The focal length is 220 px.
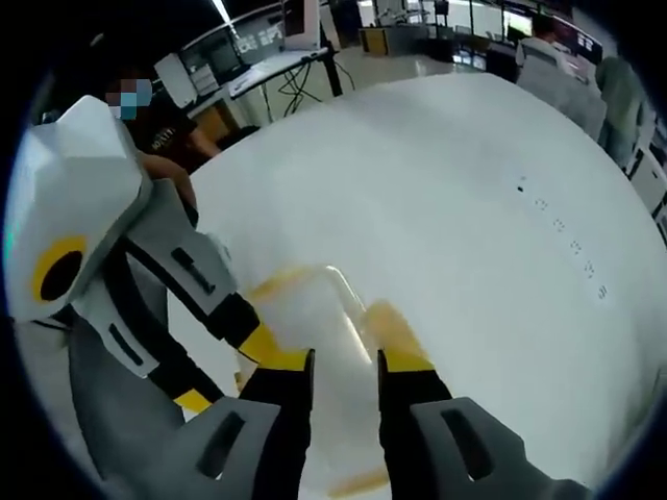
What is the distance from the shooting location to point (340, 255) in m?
0.257

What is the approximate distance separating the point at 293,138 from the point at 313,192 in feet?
0.647

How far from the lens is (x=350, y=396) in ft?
0.589

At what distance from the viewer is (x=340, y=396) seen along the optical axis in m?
0.181

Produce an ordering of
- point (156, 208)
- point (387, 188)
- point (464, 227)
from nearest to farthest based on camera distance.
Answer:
point (156, 208) < point (464, 227) < point (387, 188)

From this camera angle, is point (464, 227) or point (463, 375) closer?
point (463, 375)

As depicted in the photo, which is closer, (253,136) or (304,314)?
(304,314)

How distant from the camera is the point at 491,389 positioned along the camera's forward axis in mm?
148

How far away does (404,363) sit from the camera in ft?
0.289

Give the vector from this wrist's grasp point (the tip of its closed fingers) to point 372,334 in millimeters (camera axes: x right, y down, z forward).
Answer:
(18, 25, 78)

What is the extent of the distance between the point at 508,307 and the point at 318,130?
454 millimetres

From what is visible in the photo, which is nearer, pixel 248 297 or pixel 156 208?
pixel 156 208

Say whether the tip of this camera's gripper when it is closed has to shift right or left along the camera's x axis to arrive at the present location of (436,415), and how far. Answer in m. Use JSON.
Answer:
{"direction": "right", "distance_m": 0.016}

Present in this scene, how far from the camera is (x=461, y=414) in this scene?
0.046 meters

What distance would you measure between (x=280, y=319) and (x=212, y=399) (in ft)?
0.459

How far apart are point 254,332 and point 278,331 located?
0.132 m

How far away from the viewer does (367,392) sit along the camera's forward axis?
17.9 centimetres

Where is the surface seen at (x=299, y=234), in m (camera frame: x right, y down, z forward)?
(-0.056, -0.024, 0.284)

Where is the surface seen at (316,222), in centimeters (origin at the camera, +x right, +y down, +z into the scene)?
(-3.4, -4.1, 28.8)

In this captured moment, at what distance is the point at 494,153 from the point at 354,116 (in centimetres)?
29.9

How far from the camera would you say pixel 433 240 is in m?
0.240

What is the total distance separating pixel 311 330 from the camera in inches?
8.69

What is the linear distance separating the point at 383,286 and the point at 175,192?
0.203 meters

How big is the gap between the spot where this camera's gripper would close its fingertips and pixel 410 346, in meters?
0.090

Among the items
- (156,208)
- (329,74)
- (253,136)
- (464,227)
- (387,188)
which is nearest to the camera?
(156,208)

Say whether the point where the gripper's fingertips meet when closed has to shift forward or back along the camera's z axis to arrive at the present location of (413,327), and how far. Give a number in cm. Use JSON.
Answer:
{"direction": "forward", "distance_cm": 7.2}

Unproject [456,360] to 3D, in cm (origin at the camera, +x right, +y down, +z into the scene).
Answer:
(11.0, 10.3, 17.3)
